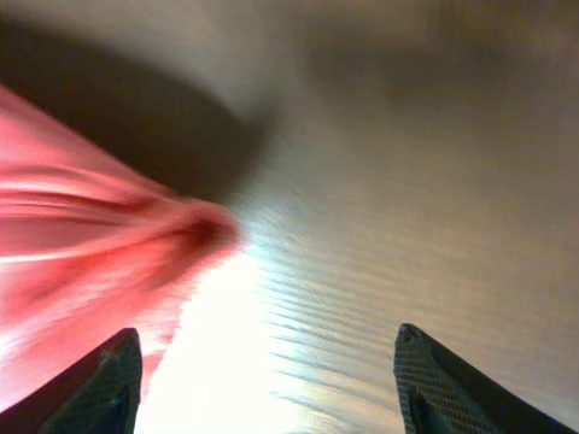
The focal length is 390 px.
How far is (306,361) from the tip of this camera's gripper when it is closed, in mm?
100

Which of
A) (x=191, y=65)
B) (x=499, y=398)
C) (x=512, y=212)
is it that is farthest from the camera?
(x=512, y=212)

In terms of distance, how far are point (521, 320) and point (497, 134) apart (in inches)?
3.43

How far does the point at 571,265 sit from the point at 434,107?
0.314ft

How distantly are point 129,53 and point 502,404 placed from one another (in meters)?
0.162

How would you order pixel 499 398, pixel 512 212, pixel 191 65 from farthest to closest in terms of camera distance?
pixel 512 212 → pixel 191 65 → pixel 499 398

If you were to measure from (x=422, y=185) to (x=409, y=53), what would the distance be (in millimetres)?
53

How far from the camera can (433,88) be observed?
0.160 meters

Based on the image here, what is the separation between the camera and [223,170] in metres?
0.164

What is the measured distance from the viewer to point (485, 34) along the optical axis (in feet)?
0.512

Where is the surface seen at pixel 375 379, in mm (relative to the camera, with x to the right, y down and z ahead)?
(41, 78, 191)

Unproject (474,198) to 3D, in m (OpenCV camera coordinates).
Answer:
(0.079, -0.008, 0.172)

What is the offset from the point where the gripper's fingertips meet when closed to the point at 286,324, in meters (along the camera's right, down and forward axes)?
(0.004, 0.016, 0.088)

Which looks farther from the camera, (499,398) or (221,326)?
(221,326)

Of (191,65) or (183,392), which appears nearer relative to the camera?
(191,65)

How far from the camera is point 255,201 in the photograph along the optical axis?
168 millimetres

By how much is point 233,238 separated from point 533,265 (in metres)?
0.134

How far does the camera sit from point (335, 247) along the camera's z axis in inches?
6.88

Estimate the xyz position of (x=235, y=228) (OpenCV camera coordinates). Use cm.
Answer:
(-2.4, 0.5, 17.0)

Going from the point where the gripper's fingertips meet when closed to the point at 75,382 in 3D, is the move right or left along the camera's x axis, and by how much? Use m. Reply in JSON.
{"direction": "left", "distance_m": 0.030}

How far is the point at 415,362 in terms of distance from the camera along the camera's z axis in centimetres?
8.6

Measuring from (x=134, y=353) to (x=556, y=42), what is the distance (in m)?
0.186

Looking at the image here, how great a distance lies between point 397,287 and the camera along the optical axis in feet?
0.591

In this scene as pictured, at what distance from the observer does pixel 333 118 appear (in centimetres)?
16.1

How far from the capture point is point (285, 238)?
0.566ft

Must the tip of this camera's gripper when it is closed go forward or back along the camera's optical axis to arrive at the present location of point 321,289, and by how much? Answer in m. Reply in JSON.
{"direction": "forward", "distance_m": 0.085}

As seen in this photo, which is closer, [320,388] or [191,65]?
[191,65]
